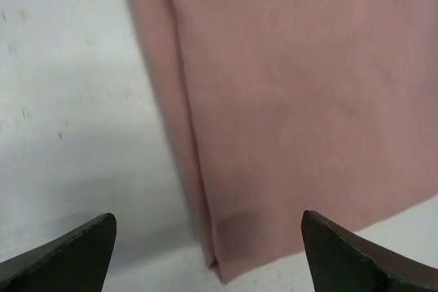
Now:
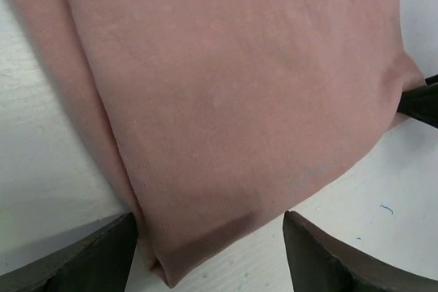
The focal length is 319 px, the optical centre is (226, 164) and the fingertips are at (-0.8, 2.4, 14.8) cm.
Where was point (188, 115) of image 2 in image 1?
[257, 148]
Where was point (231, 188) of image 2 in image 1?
[284, 212]
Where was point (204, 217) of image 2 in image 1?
[258, 232]
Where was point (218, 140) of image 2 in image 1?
[279, 171]
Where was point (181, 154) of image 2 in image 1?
[246, 179]
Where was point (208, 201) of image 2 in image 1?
[263, 219]
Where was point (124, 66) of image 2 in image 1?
[211, 103]
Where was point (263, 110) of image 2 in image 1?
[322, 150]
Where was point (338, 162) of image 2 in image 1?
[388, 204]
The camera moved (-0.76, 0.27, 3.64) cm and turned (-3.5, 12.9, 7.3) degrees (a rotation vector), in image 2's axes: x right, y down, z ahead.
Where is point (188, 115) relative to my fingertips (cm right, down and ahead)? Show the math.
Same point in image 1: (257, 148)
Lens distortion: small
Corrected for the turn = (257, 148) rotated by (3.5, -12.9, -7.3) degrees = (181, 129)
Shift in y = 129 - 115 = 14 px
Pixels from centre = 129 - 164 = -35 px
Depth = (focal length * move down - pixels from centre * move ahead) / shift = (319 * 0.27 - (-35) * 3.64) / 14 = (86.13 - (-127.4)) / 14 = 213.53 / 14 = 15.3 cm
Right of the camera = (x - centre x) * depth / focal length = (188 - 226) * 15.3 / 319 = -1.8 cm
Down from the camera = (y - centre y) * depth / focal length = (115 - 164) * 15.3 / 319 = -2.4 cm
From the fingertips = (right, down, depth) - fingertips = (-1.8, -2.4, 15.3) - (-0.8, 2.4, 14.8) = (-1.0, -4.8, 0.5) cm
If I closed now, would that point be between the fingertips? no
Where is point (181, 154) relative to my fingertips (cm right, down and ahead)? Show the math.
Same point in image 1: (246, 179)
Lens distortion: small
Corrected for the turn = (246, 179) rotated by (3.5, -12.9, -7.3) degrees = (174, 161)
Shift in x = 174 - 181 = -7 px, too small to triangulate
Depth: about 14.8 cm
Right of the camera = (x - centre x) * depth / focal length = (181 - 226) * 14.8 / 319 = -2.1 cm
Down from the camera = (y - centre y) * depth / focal length = (154 - 164) * 14.8 / 319 = -0.5 cm
From the fingertips = (right, down, depth) - fingertips = (-2.1, -0.5, 14.8) - (-0.8, 2.4, 14.8) = (-1.3, -2.9, 0.0) cm
If I closed now, would that point be between the fingertips? no
